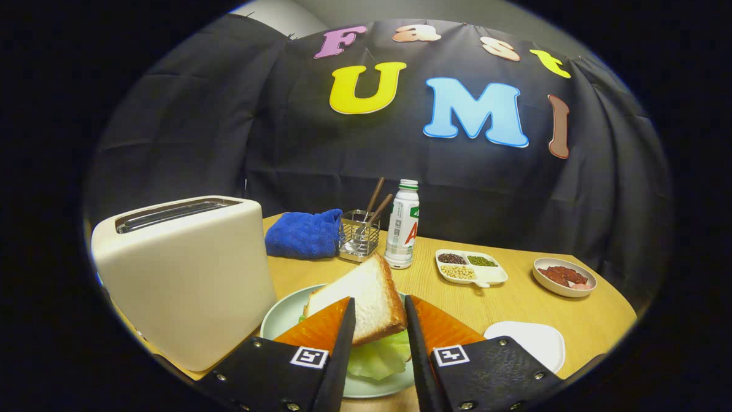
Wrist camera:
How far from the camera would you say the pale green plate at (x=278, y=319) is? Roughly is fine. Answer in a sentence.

The pale green plate at (x=278, y=319) has a depth from the camera of 17cm.

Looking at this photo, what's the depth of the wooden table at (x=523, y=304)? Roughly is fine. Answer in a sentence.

Along the camera's viewing axis, the wooden table at (x=523, y=304) is 24cm out.

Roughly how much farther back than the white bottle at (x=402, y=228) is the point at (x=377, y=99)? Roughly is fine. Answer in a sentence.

The depth of the point at (x=377, y=99) exceeds that of the white bottle at (x=402, y=228) by 27cm.

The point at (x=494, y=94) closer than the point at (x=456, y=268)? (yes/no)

No

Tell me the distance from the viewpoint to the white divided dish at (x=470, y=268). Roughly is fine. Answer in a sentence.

The camera sees the white divided dish at (x=470, y=268) at a depth of 38cm.

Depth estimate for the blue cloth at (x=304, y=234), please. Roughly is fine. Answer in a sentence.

Seen from the camera, the blue cloth at (x=304, y=234) lies at a depth of 41cm.

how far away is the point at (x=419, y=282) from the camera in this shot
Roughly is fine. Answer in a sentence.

As far as I can tell, the point at (x=419, y=282) is 35cm from the camera.

